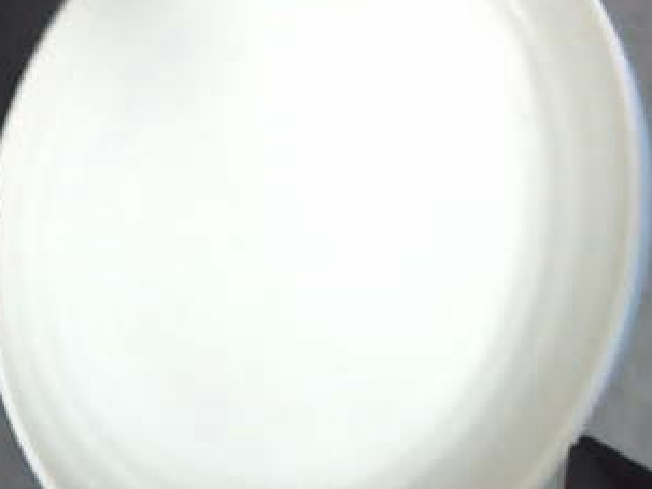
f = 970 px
Of the surface at [437, 117] and the surface at [22, 485], which one is farther from the camera?
Answer:
surface at [437, 117]
What's the straight distance from the surface at [437, 117] over to the surface at [280, 115] (inches)? Digits only.
Answer:
2.1
What is the direct line distance between the surface at [91, 464] and the surface at [100, 52] (inches)? Digits only.
Answer:
4.2
Between the surface at [504, 408] and the surface at [162, 431], how far is it (inches)? Digits only.
Answer:
4.3
Give me the depth of the surface at [91, 464]. Report lengths in inches. Digits only.
Answer:
10.0
